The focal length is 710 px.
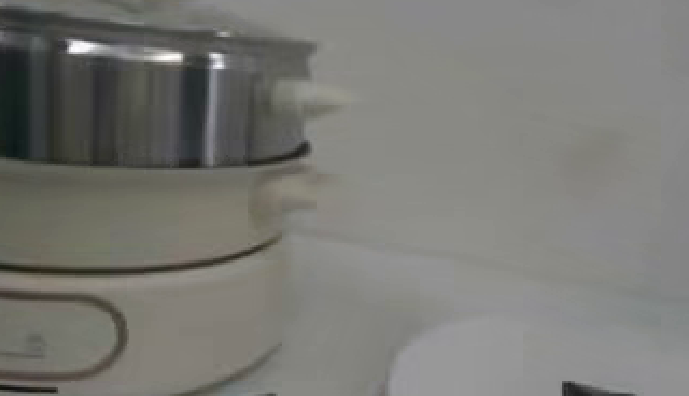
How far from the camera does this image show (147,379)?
1.376ft

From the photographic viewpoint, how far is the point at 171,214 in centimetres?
40.9

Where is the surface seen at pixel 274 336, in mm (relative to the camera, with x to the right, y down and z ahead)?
(-49, 99, 505)

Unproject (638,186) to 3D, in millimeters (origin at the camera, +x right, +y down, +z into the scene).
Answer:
(312, -12, 736)

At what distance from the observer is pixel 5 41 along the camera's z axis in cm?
36.4

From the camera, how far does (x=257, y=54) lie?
42.5 cm

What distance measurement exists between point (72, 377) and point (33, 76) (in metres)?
0.166

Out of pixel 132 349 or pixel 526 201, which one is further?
pixel 526 201

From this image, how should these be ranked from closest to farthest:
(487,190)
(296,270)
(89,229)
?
1. (89,229)
2. (296,270)
3. (487,190)

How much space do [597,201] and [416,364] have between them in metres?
0.371

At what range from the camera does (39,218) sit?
1.271 ft

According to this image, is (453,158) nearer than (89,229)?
No

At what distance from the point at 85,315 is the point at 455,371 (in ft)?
0.803

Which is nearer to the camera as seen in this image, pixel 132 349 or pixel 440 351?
pixel 132 349

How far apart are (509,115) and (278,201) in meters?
0.390

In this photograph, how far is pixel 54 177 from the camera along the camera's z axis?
38.1 centimetres

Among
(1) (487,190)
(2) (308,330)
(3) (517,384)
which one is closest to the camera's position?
(3) (517,384)

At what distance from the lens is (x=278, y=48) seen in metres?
0.440

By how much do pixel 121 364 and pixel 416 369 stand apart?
18.7 centimetres

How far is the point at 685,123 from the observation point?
28.15 inches

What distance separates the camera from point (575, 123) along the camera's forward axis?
0.742 m

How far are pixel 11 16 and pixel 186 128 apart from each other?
3.91 inches

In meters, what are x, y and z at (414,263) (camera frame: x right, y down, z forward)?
(0.077, 0.072, 0.769)
